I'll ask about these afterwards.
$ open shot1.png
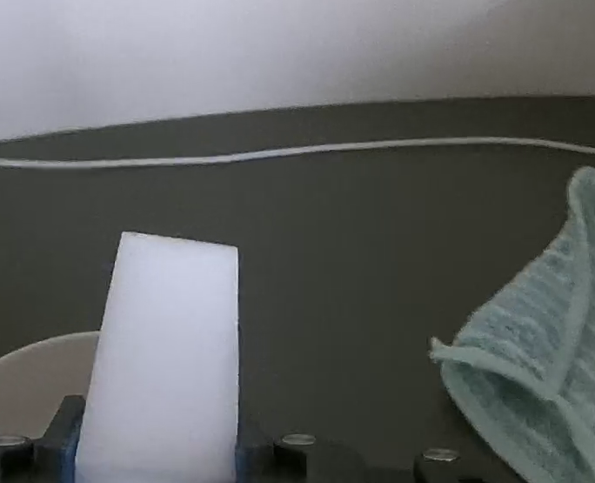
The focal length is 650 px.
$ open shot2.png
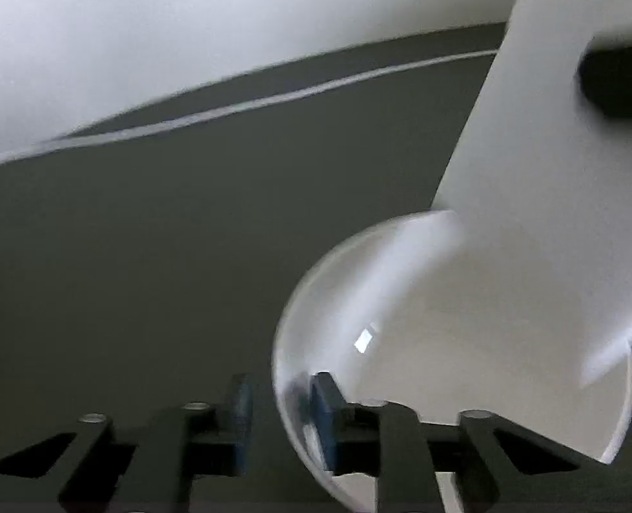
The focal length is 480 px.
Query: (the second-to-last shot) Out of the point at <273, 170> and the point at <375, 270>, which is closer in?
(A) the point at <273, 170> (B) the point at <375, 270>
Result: B
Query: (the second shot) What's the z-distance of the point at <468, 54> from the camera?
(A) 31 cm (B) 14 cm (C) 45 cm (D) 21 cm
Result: C
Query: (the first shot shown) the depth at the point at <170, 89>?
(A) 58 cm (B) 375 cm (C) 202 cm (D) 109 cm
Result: A
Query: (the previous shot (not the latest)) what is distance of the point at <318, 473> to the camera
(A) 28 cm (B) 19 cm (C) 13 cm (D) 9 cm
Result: D
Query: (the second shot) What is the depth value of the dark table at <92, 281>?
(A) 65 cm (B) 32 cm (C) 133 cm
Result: B
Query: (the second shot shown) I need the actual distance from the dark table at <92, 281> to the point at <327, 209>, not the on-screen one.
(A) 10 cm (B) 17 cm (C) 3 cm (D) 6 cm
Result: B
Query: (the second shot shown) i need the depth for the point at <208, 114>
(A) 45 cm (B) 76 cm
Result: A
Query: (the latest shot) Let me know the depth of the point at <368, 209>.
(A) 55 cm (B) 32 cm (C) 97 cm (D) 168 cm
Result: B
